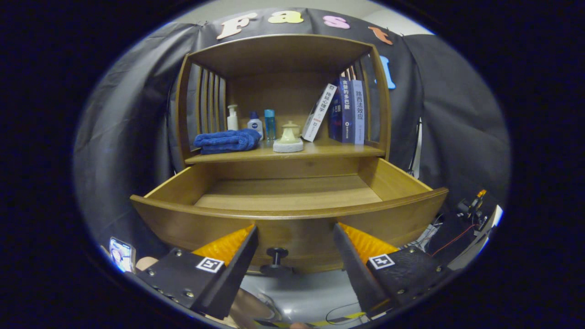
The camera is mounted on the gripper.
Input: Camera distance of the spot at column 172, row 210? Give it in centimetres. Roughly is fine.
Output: 13
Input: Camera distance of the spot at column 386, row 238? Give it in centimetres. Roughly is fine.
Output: 16
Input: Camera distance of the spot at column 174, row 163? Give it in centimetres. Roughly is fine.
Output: 61
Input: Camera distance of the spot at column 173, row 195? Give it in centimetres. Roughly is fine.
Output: 25
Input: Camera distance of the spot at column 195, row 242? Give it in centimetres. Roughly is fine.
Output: 15
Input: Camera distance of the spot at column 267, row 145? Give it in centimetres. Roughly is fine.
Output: 46
